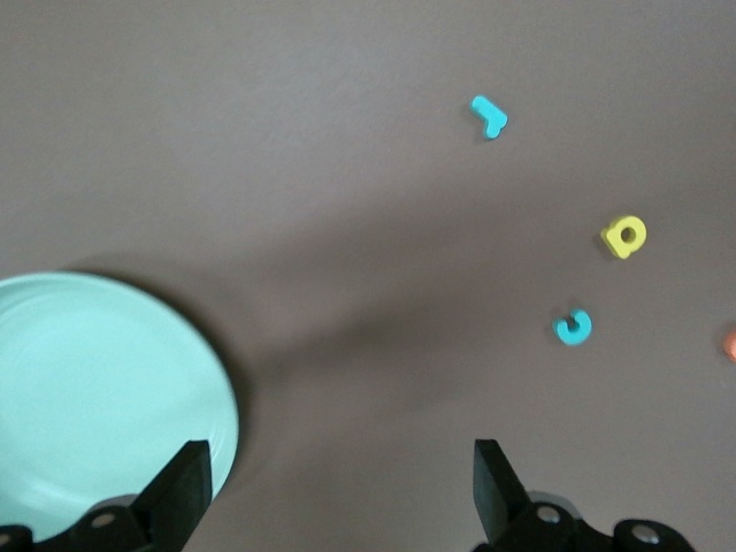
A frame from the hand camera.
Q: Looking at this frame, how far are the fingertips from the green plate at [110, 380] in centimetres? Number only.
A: 21.0
